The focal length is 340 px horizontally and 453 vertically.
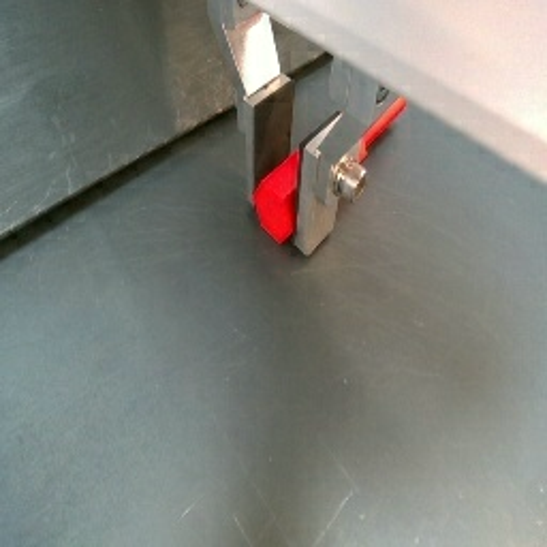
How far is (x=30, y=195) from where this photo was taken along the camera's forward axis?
0.140 m

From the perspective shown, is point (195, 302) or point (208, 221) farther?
point (208, 221)

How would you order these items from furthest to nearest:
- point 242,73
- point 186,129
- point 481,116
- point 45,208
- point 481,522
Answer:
point 186,129 > point 45,208 > point 242,73 > point 481,522 > point 481,116

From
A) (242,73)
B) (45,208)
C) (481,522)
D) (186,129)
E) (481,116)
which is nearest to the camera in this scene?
(481,116)

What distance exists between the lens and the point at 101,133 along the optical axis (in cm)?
15.2

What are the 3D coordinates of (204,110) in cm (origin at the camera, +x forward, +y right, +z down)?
(17.6, -3.3, -6.6)

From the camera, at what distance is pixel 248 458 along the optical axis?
10.5 cm

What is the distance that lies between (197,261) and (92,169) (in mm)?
60

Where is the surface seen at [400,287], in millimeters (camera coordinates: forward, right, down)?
(137, 55, 4)

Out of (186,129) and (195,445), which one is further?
(186,129)

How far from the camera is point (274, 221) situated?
0.137 m

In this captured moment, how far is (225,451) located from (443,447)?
7.0cm

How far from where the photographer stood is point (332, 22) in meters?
0.075

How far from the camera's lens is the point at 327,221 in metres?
0.141

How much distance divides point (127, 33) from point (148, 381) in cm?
12.2

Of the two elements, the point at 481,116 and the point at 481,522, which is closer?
the point at 481,116

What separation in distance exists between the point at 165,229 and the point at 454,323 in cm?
12.4

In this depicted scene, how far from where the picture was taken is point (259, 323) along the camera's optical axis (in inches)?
5.04

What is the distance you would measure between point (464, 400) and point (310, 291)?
0.061 m

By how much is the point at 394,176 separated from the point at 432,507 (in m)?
0.115

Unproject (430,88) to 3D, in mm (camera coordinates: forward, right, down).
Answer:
(65, 32, -28)

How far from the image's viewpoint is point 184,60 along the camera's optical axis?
169 mm

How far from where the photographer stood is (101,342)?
0.404ft
